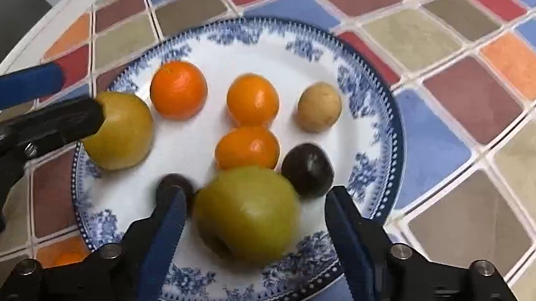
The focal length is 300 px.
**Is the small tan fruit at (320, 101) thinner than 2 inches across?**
Yes.

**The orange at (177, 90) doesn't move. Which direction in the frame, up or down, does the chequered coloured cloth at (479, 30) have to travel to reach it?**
Down.

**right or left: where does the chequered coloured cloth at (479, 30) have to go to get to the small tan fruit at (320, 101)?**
Left.

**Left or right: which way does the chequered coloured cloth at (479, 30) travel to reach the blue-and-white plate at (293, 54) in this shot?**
Left.

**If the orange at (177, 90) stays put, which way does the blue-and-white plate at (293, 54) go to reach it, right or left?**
Left.

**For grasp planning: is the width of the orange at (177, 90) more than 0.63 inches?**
Yes.

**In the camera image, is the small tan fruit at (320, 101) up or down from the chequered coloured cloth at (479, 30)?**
Down.

